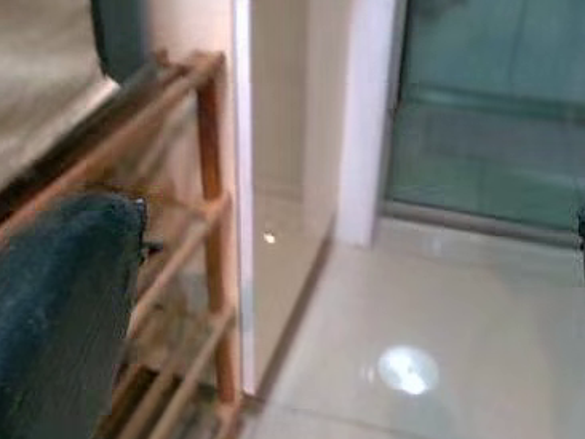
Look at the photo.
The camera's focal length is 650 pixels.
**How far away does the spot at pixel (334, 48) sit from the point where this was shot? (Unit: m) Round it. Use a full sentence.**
The z-distance from the camera to the spot at pixel (334, 48) is 1.01 m.

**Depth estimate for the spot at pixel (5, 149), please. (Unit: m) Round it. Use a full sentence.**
The spot at pixel (5, 149) appears at a camera distance of 0.41 m.

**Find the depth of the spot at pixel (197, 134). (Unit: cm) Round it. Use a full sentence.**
The spot at pixel (197, 134) lies at roughly 73 cm from the camera.

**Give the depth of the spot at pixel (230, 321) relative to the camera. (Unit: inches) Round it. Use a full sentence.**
The camera sees the spot at pixel (230, 321) at a depth of 35 in.

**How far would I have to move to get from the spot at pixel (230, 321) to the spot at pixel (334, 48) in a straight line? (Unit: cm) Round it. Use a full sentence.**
The estimated distance from the spot at pixel (334, 48) to the spot at pixel (230, 321) is 45 cm.

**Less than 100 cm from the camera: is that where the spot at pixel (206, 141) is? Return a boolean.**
True

